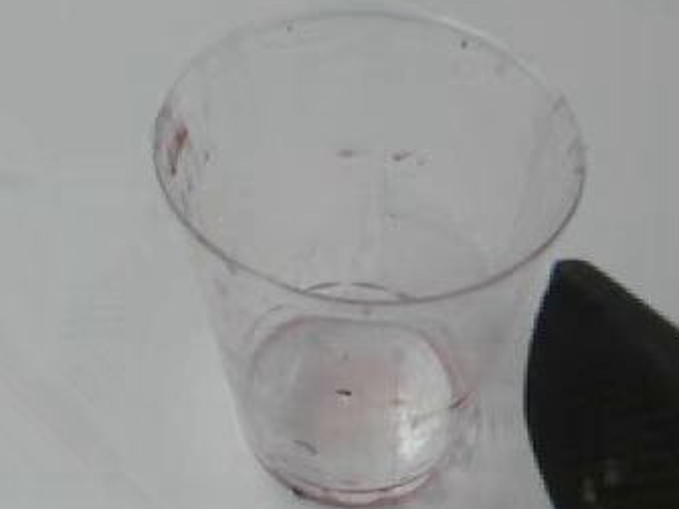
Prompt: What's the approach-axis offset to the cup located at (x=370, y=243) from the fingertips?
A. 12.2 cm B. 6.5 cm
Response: A. 12.2 cm

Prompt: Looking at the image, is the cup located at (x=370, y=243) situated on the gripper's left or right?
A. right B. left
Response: A. right

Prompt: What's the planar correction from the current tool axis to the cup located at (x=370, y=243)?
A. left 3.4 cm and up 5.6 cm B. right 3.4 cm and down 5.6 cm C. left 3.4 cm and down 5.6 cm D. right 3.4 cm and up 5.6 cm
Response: B. right 3.4 cm and down 5.6 cm

